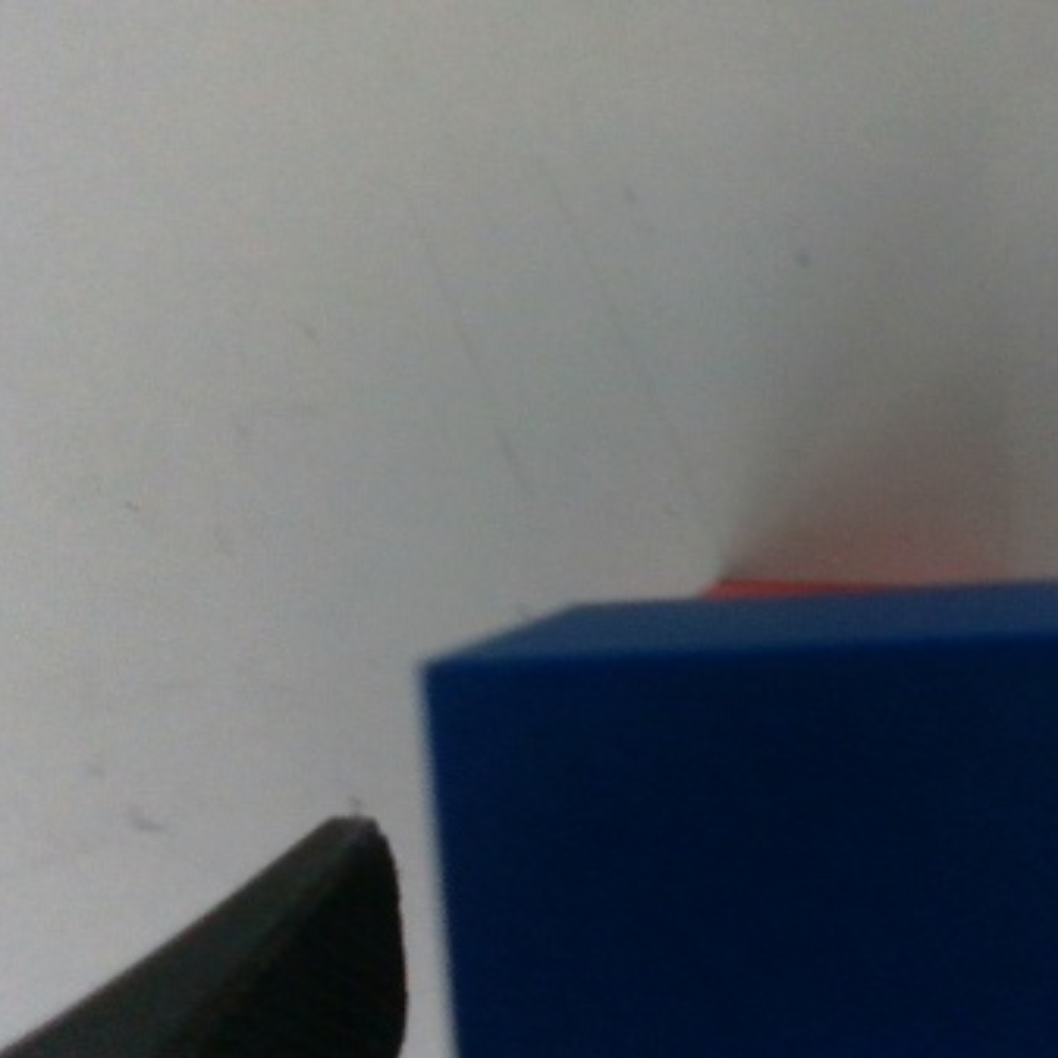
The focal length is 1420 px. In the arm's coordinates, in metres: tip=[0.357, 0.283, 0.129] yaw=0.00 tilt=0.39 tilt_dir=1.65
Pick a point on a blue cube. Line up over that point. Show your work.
Blue cube: at (852, 849)
Going straight down, the gripper lands at: (804, 955)
Offset right in the image: about 0.004 m
Offset up in the image: about 0.009 m
Image right, in the arm's axes = (cos(yaw), sin(yaw)) = (cos(0.00), sin(0.00)) = (1.000, 0.000)
Image up, in the arm's axes = (-sin(yaw), cos(yaw)) = (0.000, 1.000)
Move = offset right * image right + offset up * image up = 0.004 * (1.000, 0.000) + 0.009 * (0.000, 1.000) = (0.004, 0.009) m
Goal = tip + move = (0.357, 0.283) + (0.004, 0.009) = (0.361, 0.292) m
Distance to move = sqrt(0.004^2 + 0.009^2) = 0.010 m
Already lined up (within 0.02 m)? 0.010 < 0.02, so yes
